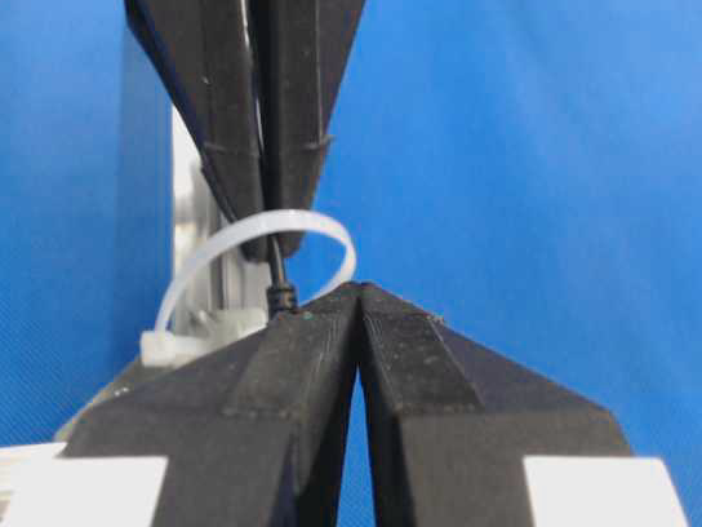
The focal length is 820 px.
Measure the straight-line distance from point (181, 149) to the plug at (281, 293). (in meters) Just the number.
0.081
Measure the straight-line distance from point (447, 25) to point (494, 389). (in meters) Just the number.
0.264
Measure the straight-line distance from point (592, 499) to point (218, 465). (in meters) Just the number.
0.031
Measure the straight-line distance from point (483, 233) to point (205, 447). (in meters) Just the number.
0.210
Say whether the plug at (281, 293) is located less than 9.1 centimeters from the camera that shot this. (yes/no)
no
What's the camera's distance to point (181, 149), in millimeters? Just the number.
247
